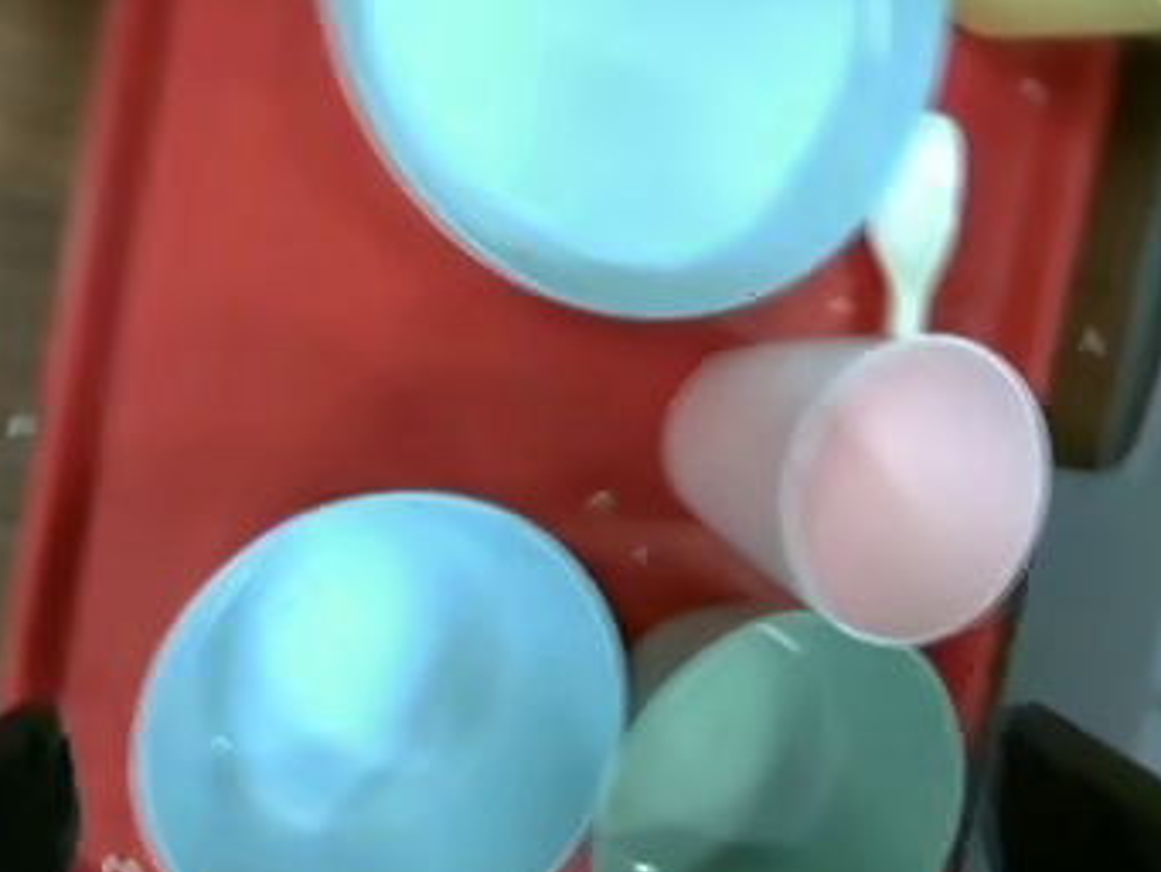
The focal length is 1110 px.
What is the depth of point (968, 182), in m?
0.36
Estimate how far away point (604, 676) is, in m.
0.28
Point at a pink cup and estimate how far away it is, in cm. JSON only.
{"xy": [859, 447], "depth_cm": 31.3}
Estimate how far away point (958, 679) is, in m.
0.37
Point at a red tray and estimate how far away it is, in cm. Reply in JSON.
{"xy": [301, 362], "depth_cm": 29.3}
